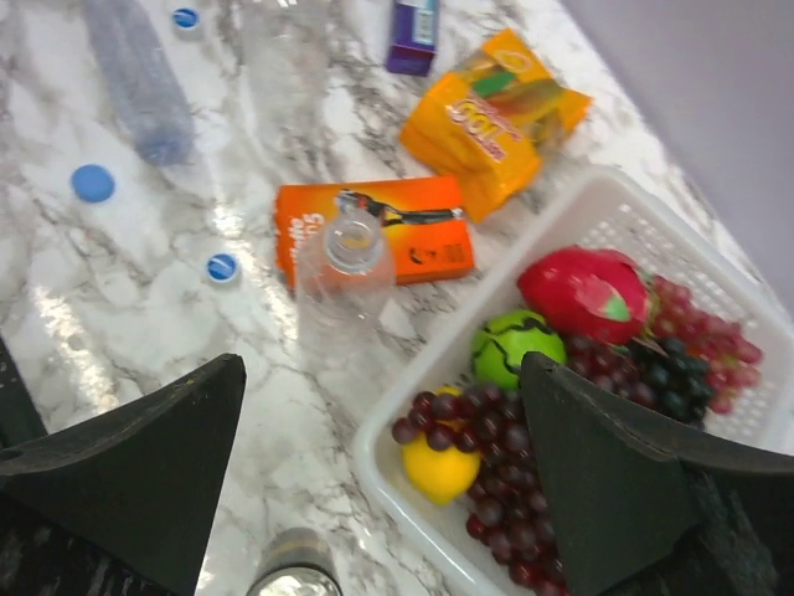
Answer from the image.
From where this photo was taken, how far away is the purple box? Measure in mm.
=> Approx. 517mm.
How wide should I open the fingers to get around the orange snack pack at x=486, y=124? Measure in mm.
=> Approx. 149mm.
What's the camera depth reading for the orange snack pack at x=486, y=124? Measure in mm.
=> Approx. 461mm.
